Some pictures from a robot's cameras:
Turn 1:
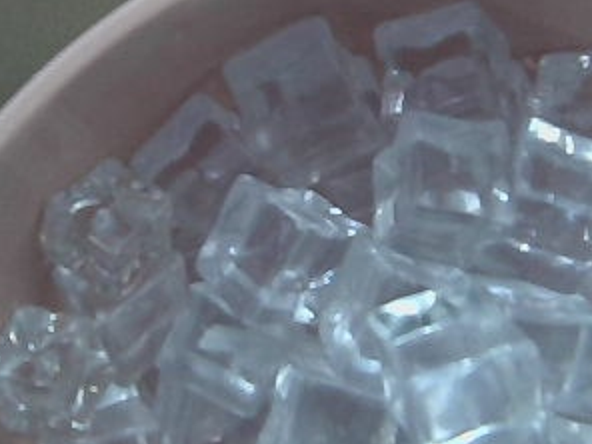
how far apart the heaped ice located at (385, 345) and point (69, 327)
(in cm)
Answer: 6.3
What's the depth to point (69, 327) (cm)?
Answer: 18.3
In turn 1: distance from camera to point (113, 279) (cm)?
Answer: 18.2
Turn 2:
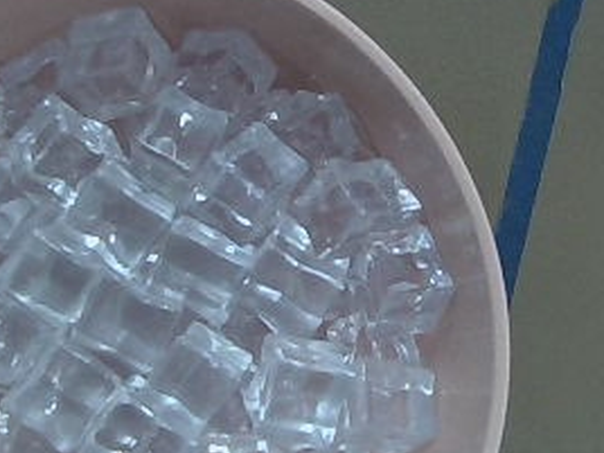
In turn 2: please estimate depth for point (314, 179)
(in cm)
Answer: 28.2
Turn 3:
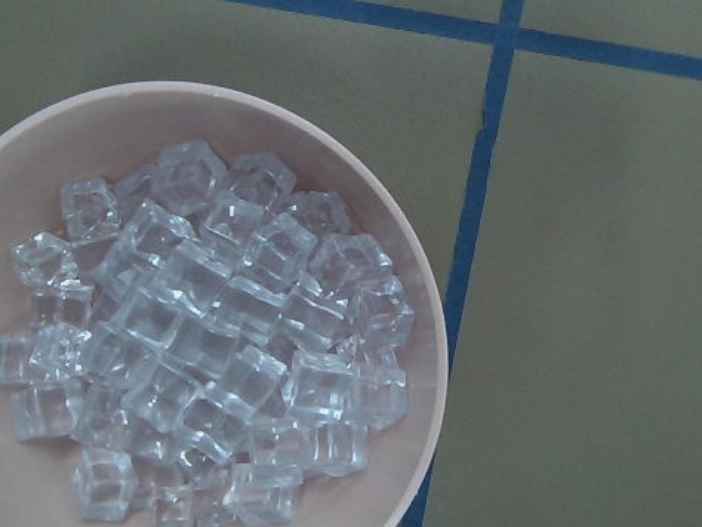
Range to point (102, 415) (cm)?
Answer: 29.5
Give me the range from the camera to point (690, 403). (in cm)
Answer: 33.0
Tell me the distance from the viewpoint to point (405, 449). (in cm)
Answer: 26.5
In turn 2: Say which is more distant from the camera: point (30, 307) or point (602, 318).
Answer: point (602, 318)
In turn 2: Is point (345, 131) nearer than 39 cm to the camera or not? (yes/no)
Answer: yes
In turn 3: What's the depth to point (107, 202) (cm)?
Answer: 29.8
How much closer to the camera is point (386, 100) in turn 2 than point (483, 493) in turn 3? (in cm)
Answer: 8.4
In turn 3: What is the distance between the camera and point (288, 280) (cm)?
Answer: 28.5
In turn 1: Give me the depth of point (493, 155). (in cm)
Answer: 17.7
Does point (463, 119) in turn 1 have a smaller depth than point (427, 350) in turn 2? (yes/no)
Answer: yes
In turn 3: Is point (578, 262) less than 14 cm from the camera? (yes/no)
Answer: no
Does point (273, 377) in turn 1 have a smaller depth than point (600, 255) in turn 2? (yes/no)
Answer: yes
